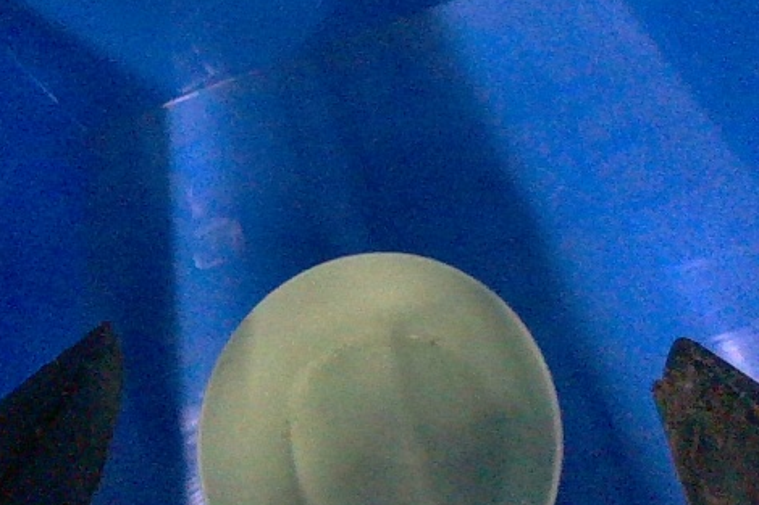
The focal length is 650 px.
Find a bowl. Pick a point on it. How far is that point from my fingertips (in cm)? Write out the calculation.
Where the fingertips would meet: pixel (387, 350), depth ≈ 10.1 cm
Bowl: pixel (378, 426), depth ≈ 25.6 cm
Ahead = object depth − fingertip depth = 25.6 − 10.1 = 15.5 cm
Right of the fingertips ≈ 1.0 cm
Down from the fingertips ≈ 6.6 cm
Distance = √(ahead² + right² + down²) = √(15.5² + 1.0² + 6.6²) = 16.9 cm
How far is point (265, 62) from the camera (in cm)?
37.9
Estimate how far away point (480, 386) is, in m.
0.247
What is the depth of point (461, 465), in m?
0.239
